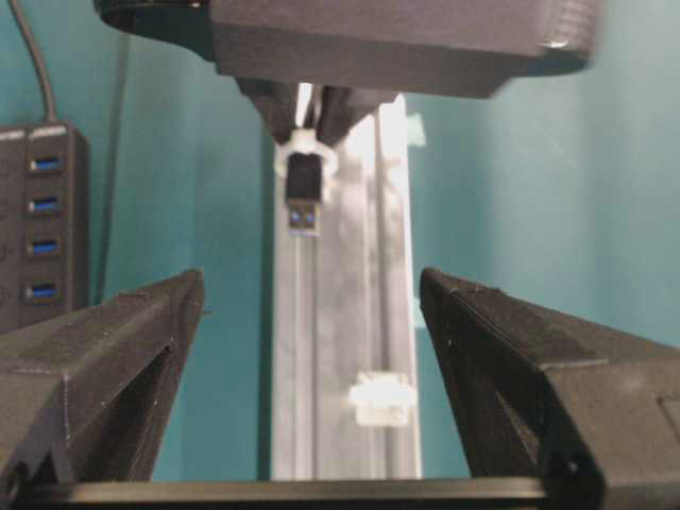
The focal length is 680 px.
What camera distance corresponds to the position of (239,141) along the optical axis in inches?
13.41

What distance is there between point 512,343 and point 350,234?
212 mm

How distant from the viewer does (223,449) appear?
0.979ft

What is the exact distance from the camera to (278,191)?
319 millimetres

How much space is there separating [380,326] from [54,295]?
14.9 centimetres

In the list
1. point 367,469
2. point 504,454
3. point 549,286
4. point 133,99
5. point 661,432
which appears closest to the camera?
point 661,432

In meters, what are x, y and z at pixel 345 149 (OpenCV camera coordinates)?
(0.009, -0.048, 0.321)

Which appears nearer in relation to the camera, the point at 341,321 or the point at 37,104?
the point at 341,321

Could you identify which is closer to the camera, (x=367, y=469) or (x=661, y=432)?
(x=661, y=432)

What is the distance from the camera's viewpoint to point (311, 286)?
0.299m

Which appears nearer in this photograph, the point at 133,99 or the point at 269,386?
the point at 269,386

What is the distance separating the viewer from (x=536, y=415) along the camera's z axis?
0.088 metres

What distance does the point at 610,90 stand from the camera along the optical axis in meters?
0.338

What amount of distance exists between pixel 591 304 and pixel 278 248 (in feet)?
0.473

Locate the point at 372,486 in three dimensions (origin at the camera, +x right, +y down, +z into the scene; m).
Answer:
(0.005, 0.026, 0.074)

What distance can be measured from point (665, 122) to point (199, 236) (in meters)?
0.235

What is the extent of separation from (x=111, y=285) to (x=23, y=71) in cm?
13.3

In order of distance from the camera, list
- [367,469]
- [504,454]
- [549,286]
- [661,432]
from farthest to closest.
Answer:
[549,286], [367,469], [504,454], [661,432]

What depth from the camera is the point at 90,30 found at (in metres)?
0.367

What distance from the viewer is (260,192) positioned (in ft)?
1.089

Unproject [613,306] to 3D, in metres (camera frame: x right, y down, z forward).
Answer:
(0.130, 0.025, 0.307)

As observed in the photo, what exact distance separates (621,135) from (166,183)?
22.5 centimetres

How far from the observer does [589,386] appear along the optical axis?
82mm
